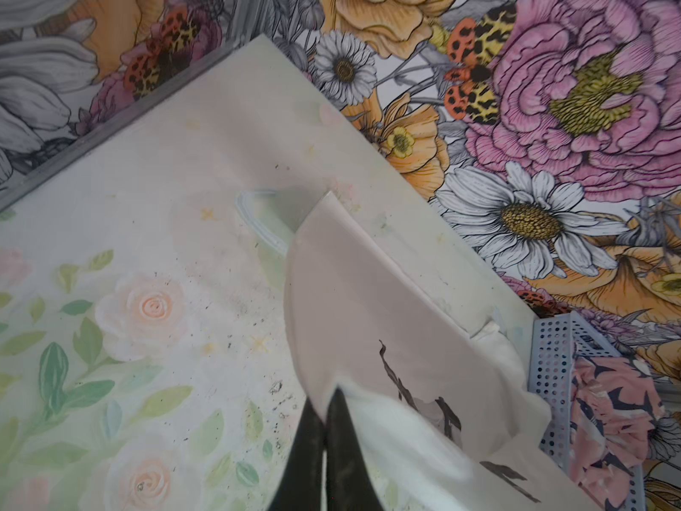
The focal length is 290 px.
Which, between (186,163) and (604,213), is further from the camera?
(604,213)

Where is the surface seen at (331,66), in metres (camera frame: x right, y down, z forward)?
(-0.019, -0.336, 0.534)

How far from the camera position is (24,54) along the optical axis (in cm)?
25.0

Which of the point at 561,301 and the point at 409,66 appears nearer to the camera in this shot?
the point at 409,66

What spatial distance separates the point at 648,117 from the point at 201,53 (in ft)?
2.226

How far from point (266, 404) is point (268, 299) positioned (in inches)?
5.10

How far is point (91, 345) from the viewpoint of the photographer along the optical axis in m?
0.306

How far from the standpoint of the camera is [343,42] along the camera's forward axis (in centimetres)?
49.3

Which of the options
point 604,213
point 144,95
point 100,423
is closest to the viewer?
point 100,423

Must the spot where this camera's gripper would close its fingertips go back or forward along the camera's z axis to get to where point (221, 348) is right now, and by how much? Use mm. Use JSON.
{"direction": "forward", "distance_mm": 274}

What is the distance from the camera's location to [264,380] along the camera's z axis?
1.268ft

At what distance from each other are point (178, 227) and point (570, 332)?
0.773 metres

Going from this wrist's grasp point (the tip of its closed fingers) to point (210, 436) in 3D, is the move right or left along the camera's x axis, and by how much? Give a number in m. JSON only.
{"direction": "left", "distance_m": 0.151}

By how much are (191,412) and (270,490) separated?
0.443 feet

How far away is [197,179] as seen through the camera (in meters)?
0.403

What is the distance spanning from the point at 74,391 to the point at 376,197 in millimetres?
505

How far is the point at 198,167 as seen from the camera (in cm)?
40.7

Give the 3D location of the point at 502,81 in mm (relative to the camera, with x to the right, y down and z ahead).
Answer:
(239, -243, 432)

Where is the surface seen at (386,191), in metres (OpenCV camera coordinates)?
(0.091, -0.122, 0.586)

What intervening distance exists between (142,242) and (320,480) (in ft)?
1.263

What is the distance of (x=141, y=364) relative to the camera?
1.064 feet

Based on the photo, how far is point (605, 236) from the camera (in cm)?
53.4

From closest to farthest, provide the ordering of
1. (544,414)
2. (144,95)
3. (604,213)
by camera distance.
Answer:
(144,95) < (604,213) < (544,414)

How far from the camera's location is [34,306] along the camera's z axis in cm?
28.9

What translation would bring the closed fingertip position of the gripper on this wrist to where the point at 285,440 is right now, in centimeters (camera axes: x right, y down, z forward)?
(-6.8, 17.9, 28.8)

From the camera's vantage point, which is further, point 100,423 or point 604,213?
point 604,213

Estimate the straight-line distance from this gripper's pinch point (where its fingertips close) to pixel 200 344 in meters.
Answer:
0.320
